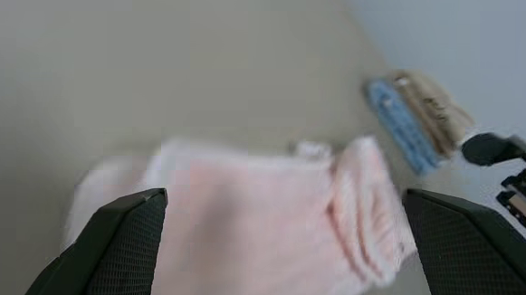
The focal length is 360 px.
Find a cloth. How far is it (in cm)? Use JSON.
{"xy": [386, 101], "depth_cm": 54.7}
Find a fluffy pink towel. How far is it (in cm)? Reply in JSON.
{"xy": [272, 242], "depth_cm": 22.8}
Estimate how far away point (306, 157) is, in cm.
30.0
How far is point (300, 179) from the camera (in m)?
0.278
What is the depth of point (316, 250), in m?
0.254
